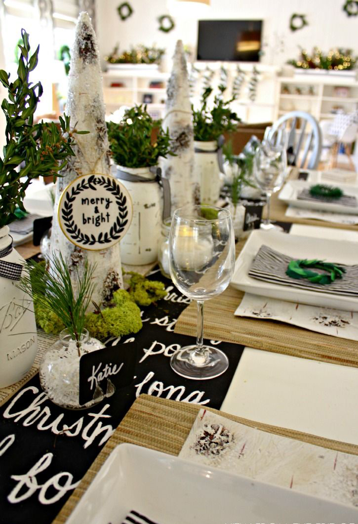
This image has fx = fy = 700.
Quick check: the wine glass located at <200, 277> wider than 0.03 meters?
yep
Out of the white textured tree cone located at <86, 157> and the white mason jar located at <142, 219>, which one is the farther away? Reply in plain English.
Between the white textured tree cone located at <86, 157> and the white mason jar located at <142, 219>, the more distant from the lens is the white mason jar.
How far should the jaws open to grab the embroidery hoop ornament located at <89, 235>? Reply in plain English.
The real width of the embroidery hoop ornament located at <89, 235> is roughly 0.101 meters.
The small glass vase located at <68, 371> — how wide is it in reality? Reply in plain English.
The breadth of the small glass vase located at <68, 371> is about 0.086 meters.
